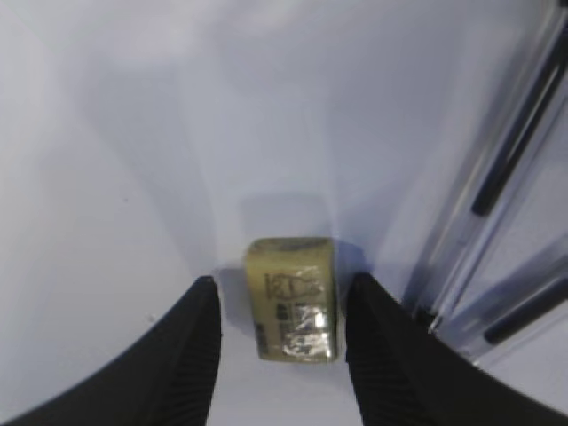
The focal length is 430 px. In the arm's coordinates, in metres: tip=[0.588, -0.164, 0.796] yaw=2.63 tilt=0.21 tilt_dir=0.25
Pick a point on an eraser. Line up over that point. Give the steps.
Eraser: pixel (293, 303)
Where the gripper would land: (281, 287)
Offset right in the image ≈ 0.005 m
Offset up in the image ≈ 0.004 m
Image right, in the arm's axes = (cos(yaw), sin(yaw)) = (cos(2.63), sin(2.63)) = (-0.872, 0.490)
Image up, in the arm's axes = (-sin(yaw), cos(yaw)) = (-0.490, -0.872)
Move = offset right × image right + offset up × image up = 0.005 × (-0.872, 0.490) + 0.004 × (-0.490, -0.872) = (-0.006, -0.001) m
Target = tip + move = (0.588, -0.164) + (-0.006, -0.001) = (0.582, -0.165) m
Distance to move = √((-0.006)² + (-0.001)²) = 0.006 m
Lined up before moving (within 0.02 m)? 0.006 < 0.02, so yes
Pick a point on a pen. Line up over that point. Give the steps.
Pen: pixel (506, 177)
Where the gripper would land: (281, 287)
Offset right in the image ≈ 0.052 m
Offset up in the image ≈ 0.036 m
Image right, in the arm's axes = (cos(yaw), sin(yaw)) = (cos(2.63), sin(2.63)) = (-0.872, 0.490)
Image up, in the arm's axes = (-sin(yaw), cos(yaw)) = (-0.490, -0.872)
Move = offset right × image right + offset up × image up = 0.052 × (-0.872, 0.490) + 0.036 × (-0.490, -0.872) = (-0.063, -0.006) m
Target = tip + move = (0.588, -0.164) + (-0.063, -0.006) = (0.525, -0.170) m
Distance to move = √((-0.063)² + (-0.006)²) = 0.063 m
Lined up before moving (within 0.02 m)? 0.063 ≥ 0.02, so no
